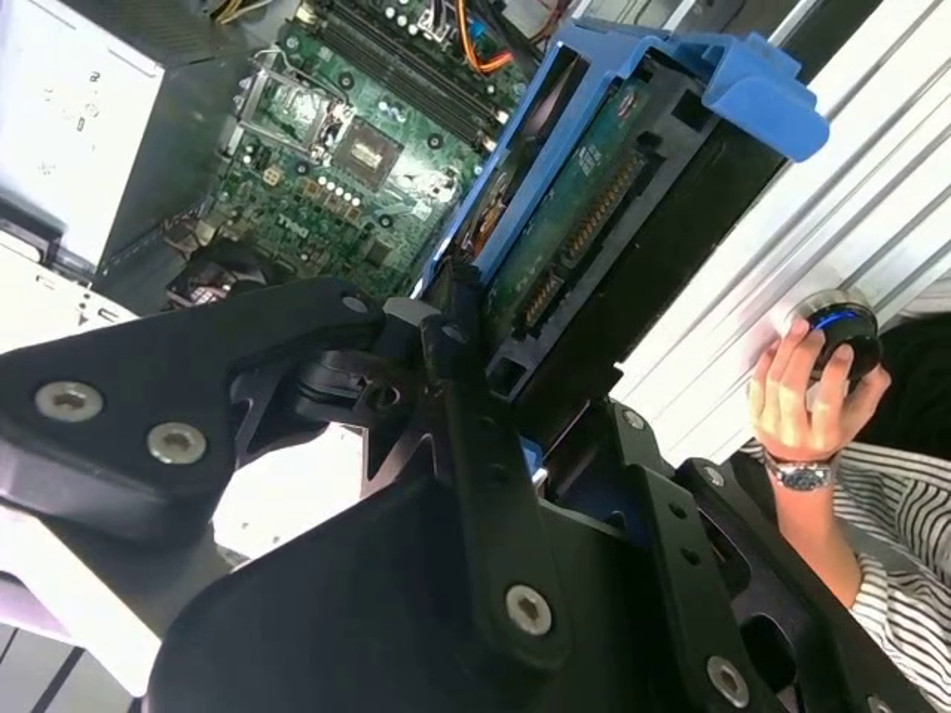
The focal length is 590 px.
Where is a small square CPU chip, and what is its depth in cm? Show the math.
Location: (367, 155)
Edges: (341, 139), (391, 169)
Span in the image = sqrt((391 - 341)^2 + (169 - 139)^2) = 58 px
True span: about 4.2 cm
Depth = focal length * true span / span in the image = 590 * 4.2 / 58 = 42.7 cm
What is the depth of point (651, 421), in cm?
58.9
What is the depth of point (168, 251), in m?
0.425
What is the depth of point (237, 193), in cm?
46.7
